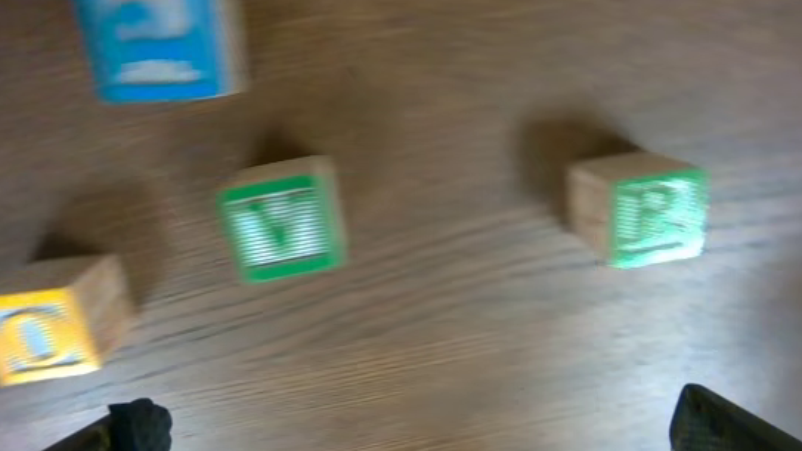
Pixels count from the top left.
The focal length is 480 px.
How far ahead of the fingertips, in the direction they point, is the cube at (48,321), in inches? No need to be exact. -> 2 inches
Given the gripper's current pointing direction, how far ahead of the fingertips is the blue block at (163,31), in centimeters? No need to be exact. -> 6 centimeters
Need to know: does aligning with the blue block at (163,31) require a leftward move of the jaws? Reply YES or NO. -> YES
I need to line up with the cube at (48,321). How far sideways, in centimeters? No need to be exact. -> left 11 centimeters
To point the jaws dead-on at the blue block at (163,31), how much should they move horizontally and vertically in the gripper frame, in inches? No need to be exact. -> left 2 inches, up 3 inches
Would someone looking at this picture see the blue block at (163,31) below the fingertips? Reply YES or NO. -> NO
